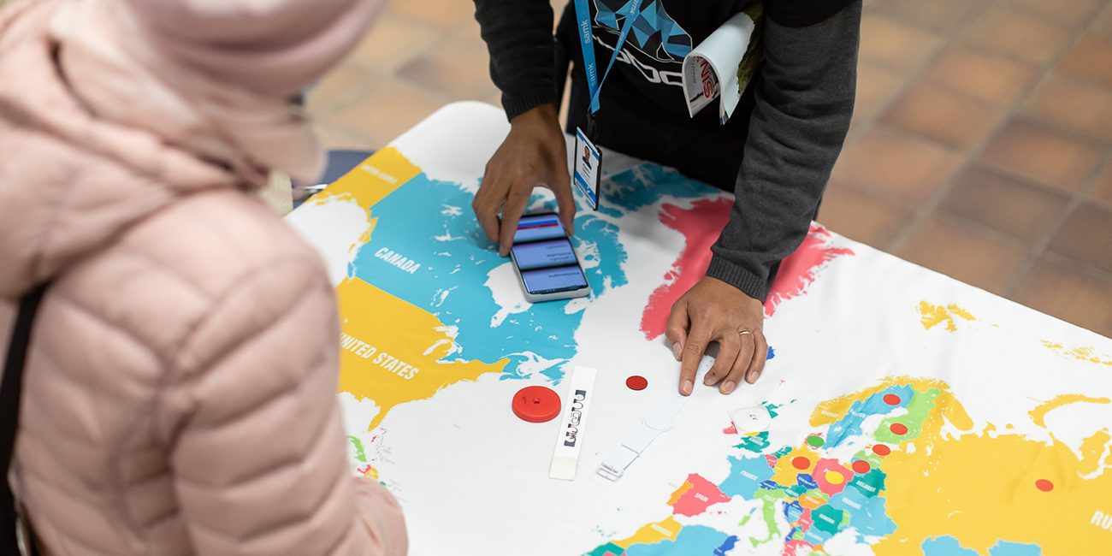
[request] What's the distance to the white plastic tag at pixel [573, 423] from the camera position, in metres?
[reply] 1.595 metres
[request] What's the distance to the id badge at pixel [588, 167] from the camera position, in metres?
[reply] 1.784 metres
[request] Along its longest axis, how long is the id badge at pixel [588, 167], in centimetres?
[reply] 9.8 centimetres
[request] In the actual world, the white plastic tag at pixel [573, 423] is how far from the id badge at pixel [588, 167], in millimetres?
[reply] 347 millimetres
